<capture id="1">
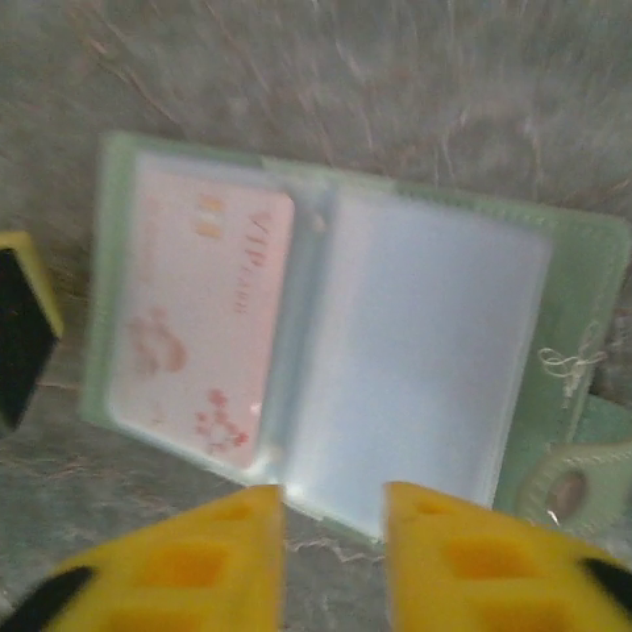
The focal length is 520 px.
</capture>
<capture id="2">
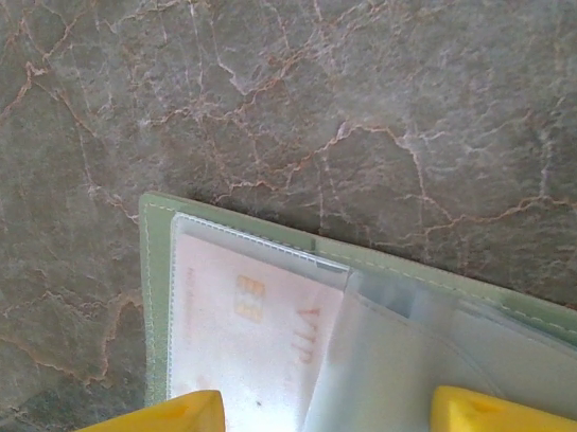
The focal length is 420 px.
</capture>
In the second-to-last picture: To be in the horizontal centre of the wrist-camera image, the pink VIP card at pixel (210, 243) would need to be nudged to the right.
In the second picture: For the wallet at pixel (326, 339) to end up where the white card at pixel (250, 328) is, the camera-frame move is 20 mm left, 1 mm up and 11 mm forward.
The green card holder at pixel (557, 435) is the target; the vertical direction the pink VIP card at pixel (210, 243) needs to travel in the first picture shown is down.
